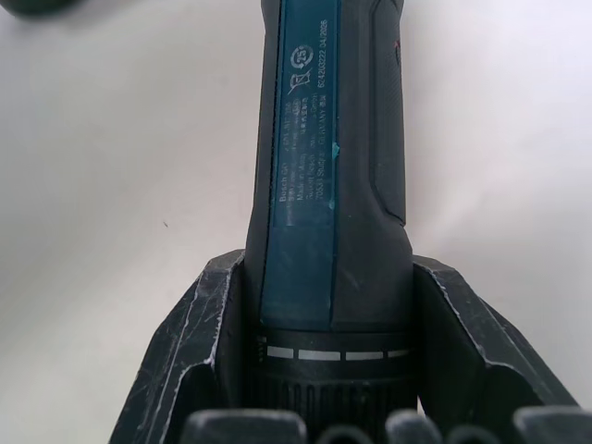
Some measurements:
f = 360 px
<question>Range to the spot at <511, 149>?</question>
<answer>about 12.9cm</answer>
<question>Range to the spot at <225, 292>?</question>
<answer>about 6.9cm</answer>
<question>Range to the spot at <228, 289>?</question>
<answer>about 7.0cm</answer>
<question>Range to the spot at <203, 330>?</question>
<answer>about 6.1cm</answer>
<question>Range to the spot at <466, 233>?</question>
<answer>about 12.3cm</answer>
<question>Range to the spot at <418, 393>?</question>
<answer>about 7.5cm</answer>
